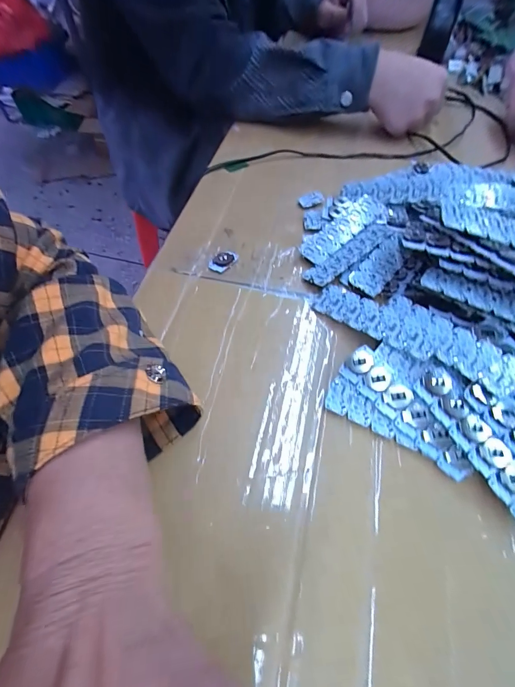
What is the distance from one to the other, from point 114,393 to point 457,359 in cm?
23.4

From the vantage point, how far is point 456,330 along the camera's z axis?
0.25m

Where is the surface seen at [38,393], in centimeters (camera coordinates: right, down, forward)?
(-12.1, 2.8, 18.0)

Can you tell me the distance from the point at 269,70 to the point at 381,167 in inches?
7.65

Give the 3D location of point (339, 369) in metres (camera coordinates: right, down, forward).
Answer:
(0.065, 0.020, 0.256)

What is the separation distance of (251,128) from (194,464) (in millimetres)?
470

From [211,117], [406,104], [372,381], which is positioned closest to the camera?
[372,381]

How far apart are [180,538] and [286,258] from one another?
259mm

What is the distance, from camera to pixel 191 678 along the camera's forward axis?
0.11 m

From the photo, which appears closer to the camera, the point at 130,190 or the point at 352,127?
the point at 352,127

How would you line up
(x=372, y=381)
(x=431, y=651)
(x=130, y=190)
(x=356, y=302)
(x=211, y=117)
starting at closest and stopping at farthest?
(x=431, y=651)
(x=372, y=381)
(x=356, y=302)
(x=211, y=117)
(x=130, y=190)

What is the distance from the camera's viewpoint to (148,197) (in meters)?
0.82

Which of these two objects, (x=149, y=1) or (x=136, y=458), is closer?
(x=136, y=458)

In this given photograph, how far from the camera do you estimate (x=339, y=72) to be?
42.6cm

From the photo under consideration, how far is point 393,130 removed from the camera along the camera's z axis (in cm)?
44.2

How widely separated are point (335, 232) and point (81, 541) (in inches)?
12.67

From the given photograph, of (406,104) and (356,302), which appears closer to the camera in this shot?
(356,302)

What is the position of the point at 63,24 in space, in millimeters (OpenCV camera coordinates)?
(-981, -1611, 1646)

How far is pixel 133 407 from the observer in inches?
7.21

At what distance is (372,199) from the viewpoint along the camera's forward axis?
1.175ft

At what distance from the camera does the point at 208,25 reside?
17.42 inches

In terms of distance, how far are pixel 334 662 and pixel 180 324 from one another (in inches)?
11.35

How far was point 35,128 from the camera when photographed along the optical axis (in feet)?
6.42
